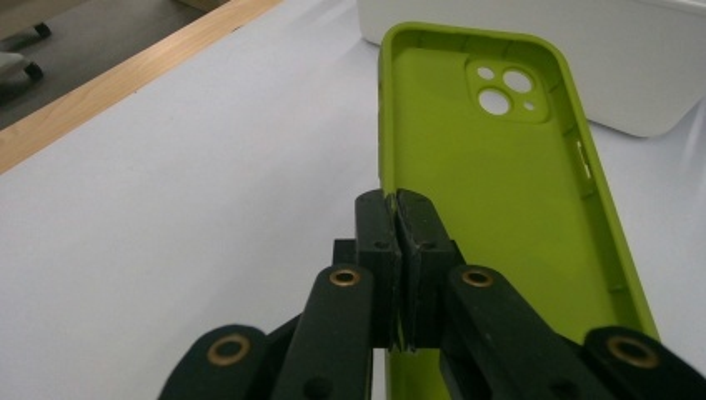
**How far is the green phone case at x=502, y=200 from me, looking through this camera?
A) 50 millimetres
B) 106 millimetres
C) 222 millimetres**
B)

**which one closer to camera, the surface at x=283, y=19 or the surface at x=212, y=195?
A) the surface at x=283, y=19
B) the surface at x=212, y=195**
B)

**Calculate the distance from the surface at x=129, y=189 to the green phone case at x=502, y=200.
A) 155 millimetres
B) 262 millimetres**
B)

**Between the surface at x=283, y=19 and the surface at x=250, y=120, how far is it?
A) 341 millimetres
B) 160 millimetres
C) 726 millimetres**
B)

